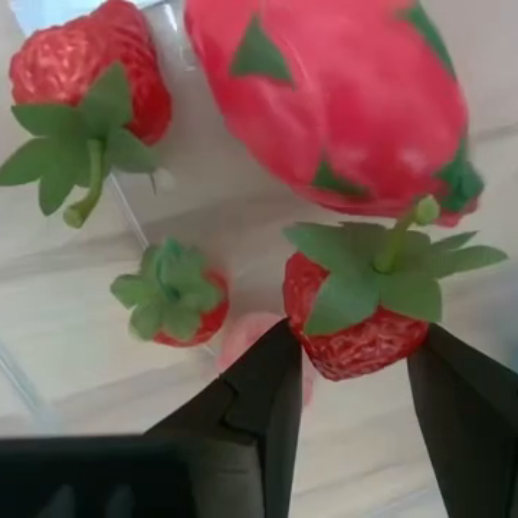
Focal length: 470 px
[INFO] the strawberry near (176, 292) width: 2.7 cm.
[INFO] the large red fruit near (330, 69) vs the strawberry near (176, 292) closest: The large red fruit.
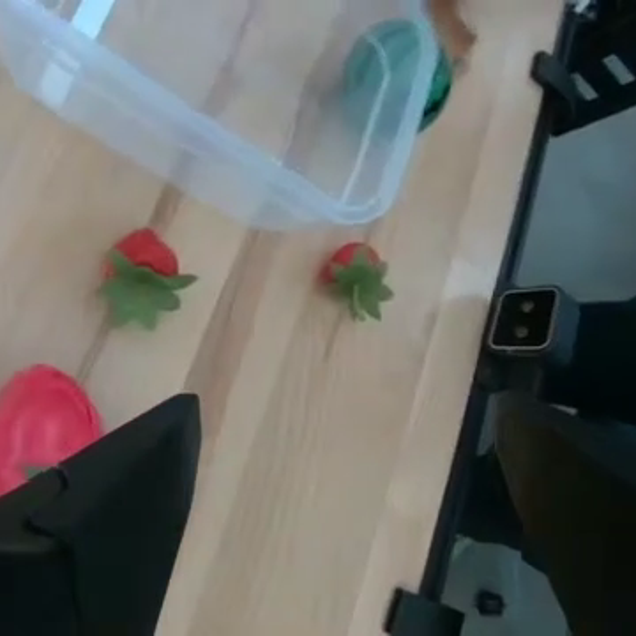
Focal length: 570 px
[INFO] the small strawberry near (354, 272) width: 3.6 cm.
[INFO] the small strawberry near (354, 272) vs the red fruit near (43, 417) closest: The red fruit.
